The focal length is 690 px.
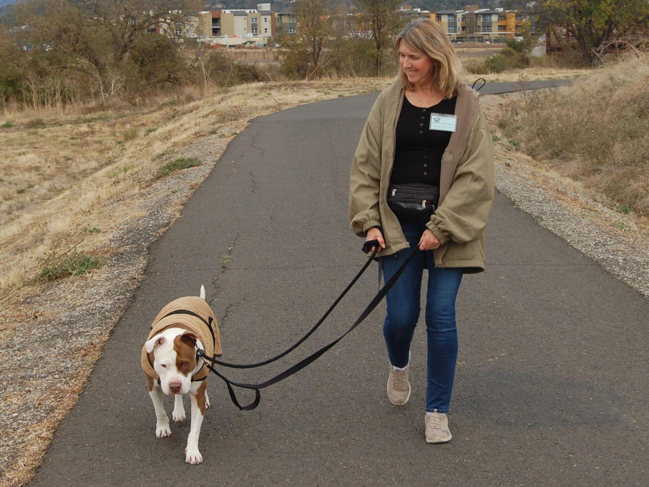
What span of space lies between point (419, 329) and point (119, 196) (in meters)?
7.76

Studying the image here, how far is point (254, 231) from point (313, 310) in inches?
108

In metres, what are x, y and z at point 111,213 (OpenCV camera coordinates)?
(-3.13, -0.43, 10.13)

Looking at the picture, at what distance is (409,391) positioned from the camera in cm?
419

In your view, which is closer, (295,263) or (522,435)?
(522,435)

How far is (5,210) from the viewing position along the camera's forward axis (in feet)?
52.6

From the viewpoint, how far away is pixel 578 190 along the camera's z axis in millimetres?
11578

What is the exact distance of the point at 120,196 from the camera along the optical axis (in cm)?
1177

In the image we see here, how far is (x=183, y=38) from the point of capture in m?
38.9

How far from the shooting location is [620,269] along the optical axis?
22.1 ft

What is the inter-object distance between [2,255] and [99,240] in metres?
3.27

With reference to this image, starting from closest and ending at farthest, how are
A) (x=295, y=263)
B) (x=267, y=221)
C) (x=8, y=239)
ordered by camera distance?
(x=295, y=263) → (x=267, y=221) → (x=8, y=239)

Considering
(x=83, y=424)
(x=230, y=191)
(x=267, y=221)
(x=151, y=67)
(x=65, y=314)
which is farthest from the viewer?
(x=151, y=67)

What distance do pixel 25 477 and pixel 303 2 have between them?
37.2 metres

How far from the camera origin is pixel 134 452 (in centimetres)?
381

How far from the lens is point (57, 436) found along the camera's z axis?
3.99 m

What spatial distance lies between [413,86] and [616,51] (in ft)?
96.1

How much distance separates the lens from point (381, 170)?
3.78 m

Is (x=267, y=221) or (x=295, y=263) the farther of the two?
(x=267, y=221)

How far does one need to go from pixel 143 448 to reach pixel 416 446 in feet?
4.99

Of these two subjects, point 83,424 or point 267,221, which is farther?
point 267,221

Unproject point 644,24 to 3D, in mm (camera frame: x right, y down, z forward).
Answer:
(19041, -13015, 40938)

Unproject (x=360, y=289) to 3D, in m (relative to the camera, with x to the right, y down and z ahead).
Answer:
(0.33, 0.43, 6.41)
